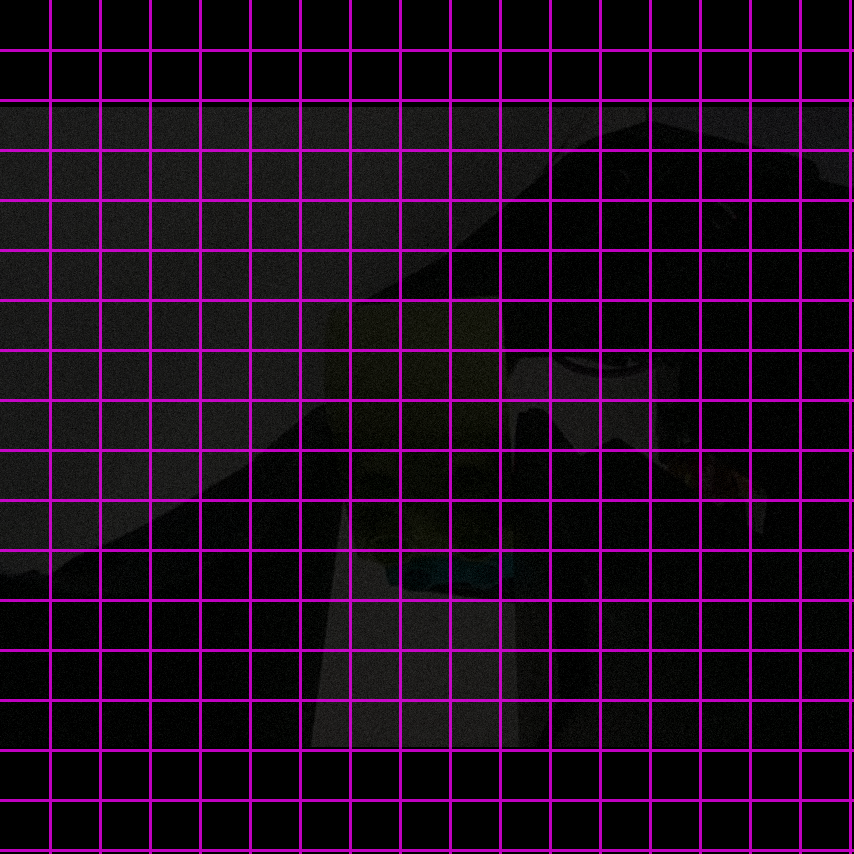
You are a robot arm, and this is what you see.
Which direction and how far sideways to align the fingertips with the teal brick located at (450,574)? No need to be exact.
right 7 millimetres
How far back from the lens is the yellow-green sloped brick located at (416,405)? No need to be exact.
129 millimetres
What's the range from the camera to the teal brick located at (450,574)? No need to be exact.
157 millimetres
